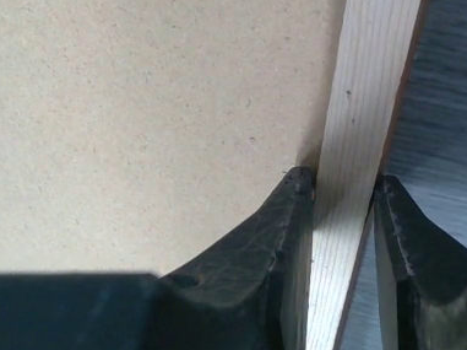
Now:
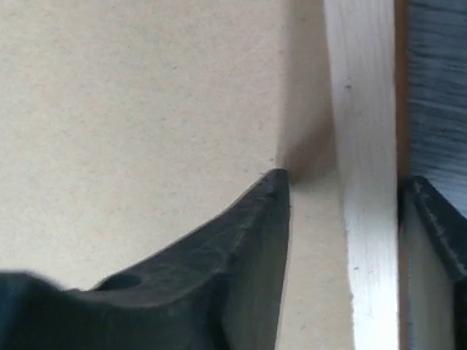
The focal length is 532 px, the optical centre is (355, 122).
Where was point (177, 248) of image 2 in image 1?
on the gripper
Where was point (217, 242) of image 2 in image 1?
on the gripper
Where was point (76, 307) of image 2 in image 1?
on the gripper
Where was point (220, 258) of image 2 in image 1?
on the gripper
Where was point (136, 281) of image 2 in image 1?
on the gripper
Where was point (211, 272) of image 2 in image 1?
on the gripper
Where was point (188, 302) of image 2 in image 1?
on the gripper
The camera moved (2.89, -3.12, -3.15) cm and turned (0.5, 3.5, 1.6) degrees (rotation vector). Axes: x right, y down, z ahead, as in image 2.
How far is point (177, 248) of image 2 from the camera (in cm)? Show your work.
Match in image 1: it moves with the camera, so can't triangulate
Depth by eye: about 9.2 cm
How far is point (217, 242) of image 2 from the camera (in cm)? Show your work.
Match in image 1: it moves with the camera, so can't triangulate
Depth by eye: about 9.3 cm
